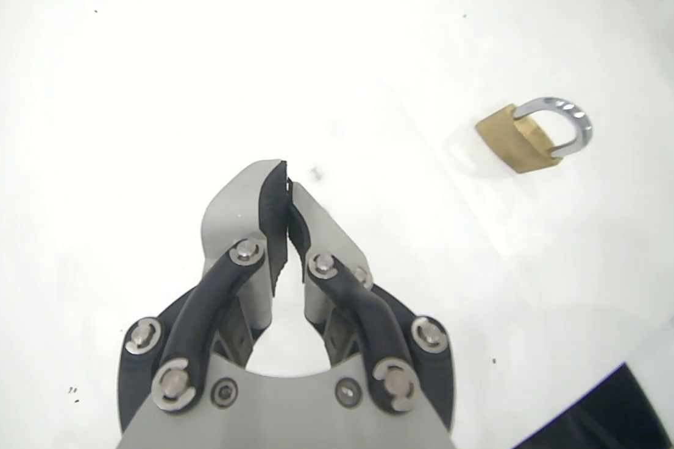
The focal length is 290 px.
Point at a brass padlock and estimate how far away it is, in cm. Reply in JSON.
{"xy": [514, 136], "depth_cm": 17.1}
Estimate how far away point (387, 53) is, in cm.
20.4
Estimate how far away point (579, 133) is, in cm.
13.8
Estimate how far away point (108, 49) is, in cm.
21.0
